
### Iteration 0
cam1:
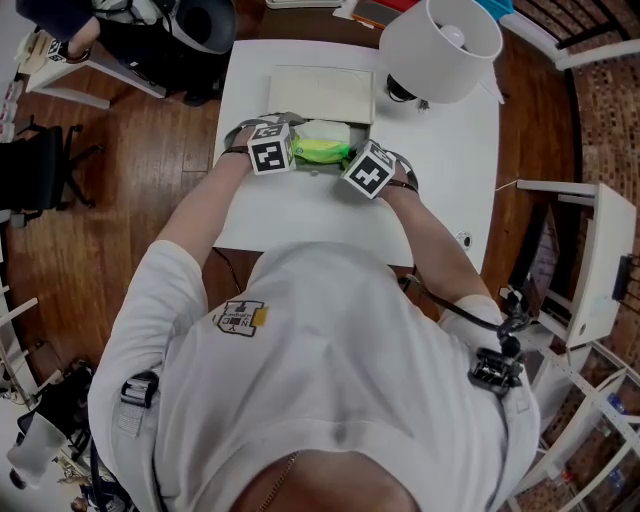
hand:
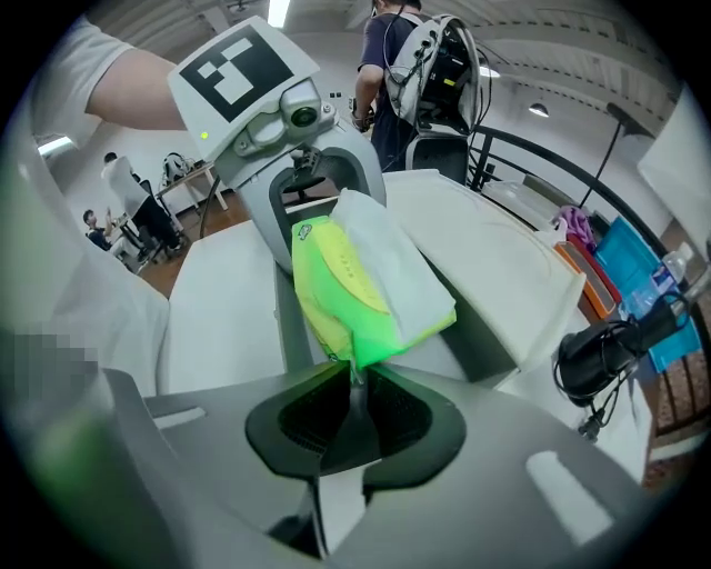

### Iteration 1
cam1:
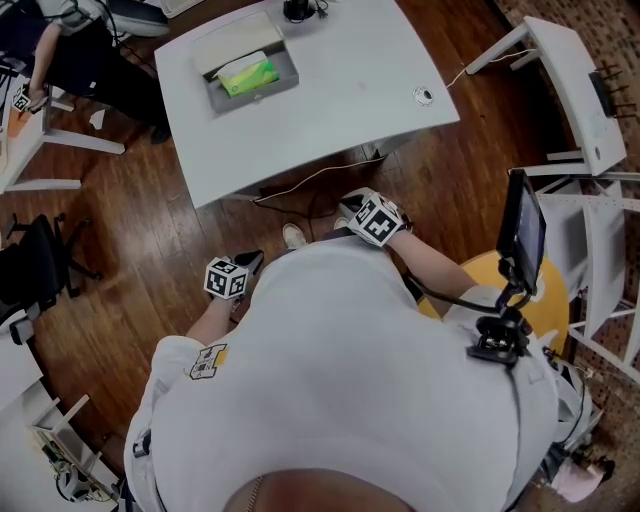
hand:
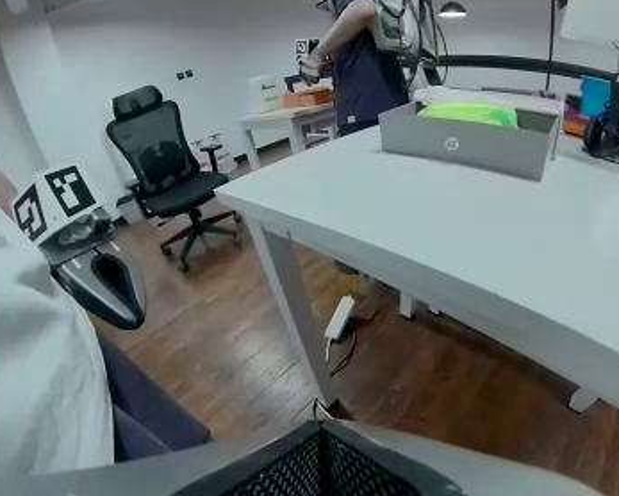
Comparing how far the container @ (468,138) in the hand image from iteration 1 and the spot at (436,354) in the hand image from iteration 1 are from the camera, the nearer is the container @ (468,138) in the hand image from iteration 1.
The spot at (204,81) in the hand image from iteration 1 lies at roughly 320.3 cm from the camera.
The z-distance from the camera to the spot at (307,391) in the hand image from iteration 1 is 87.9 cm.
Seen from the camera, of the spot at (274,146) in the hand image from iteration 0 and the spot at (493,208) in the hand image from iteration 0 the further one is the spot at (493,208) in the hand image from iteration 0.
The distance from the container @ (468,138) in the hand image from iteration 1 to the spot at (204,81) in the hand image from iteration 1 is 387.2 cm.
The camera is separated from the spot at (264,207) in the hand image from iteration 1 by 32.1 cm.
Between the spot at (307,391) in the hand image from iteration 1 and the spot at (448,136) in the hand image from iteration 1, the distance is 88.5 cm.
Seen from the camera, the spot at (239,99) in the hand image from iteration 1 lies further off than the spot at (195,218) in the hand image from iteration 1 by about 172.2 cm.
